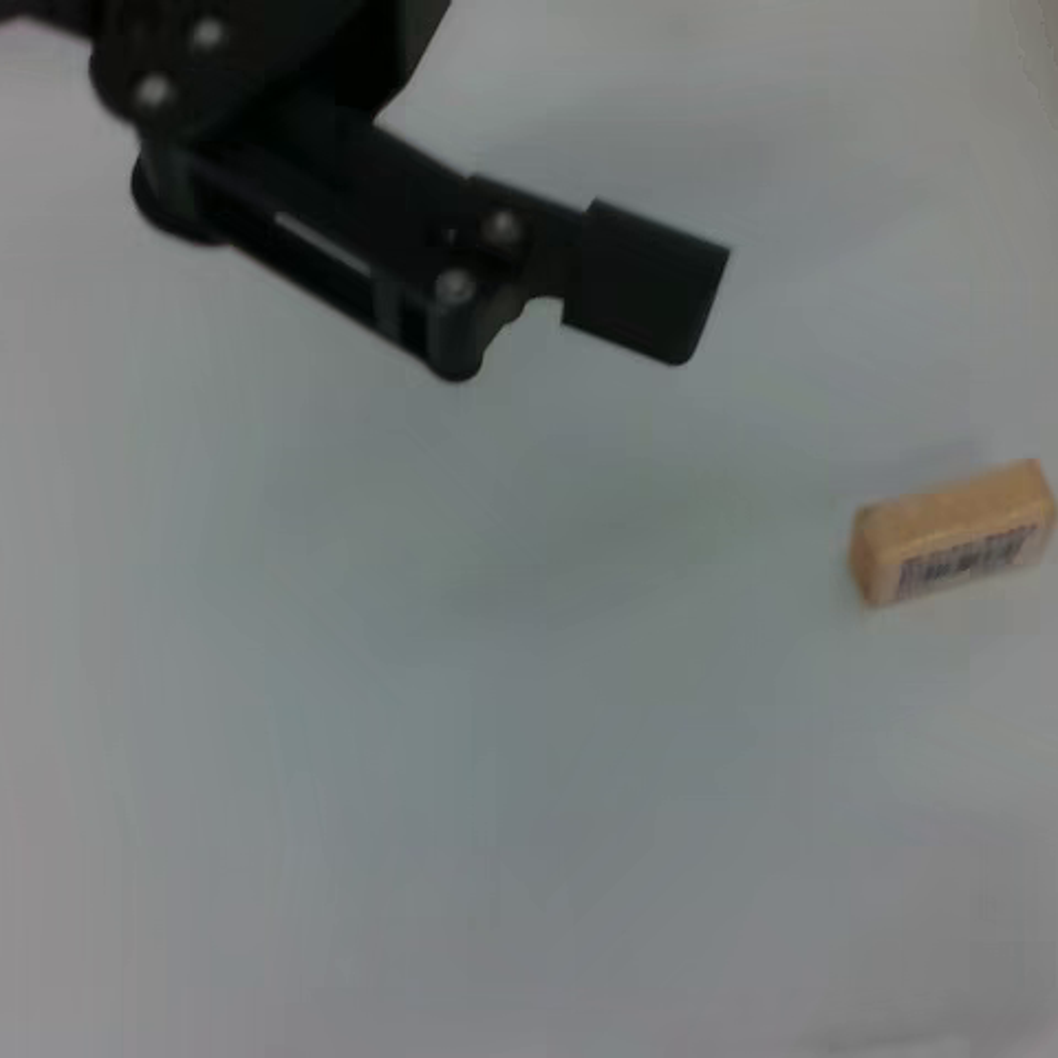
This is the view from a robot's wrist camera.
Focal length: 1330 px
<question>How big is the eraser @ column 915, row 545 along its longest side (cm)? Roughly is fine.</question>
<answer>About 3 centimeters, I think.</answer>
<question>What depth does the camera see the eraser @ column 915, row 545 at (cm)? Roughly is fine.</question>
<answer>That's 22 centimeters.</answer>
